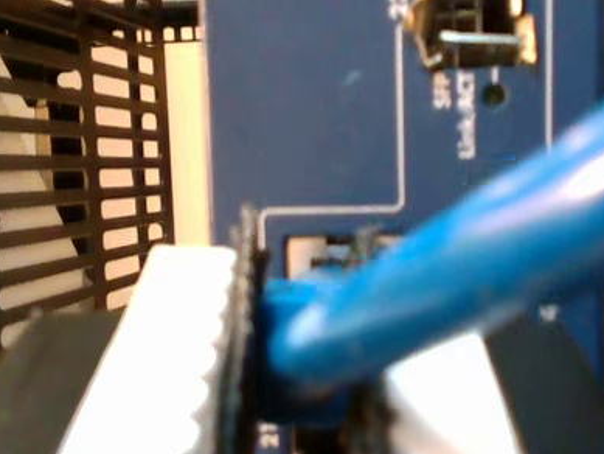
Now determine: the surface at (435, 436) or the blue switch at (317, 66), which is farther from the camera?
the blue switch at (317, 66)

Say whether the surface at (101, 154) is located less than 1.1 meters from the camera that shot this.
yep

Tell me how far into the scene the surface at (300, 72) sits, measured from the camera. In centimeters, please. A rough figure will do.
around 10 centimeters

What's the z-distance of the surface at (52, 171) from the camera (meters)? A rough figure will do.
around 0.38 meters

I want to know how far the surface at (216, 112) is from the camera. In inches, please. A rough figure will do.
around 4 inches

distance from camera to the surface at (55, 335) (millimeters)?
around 89 millimeters

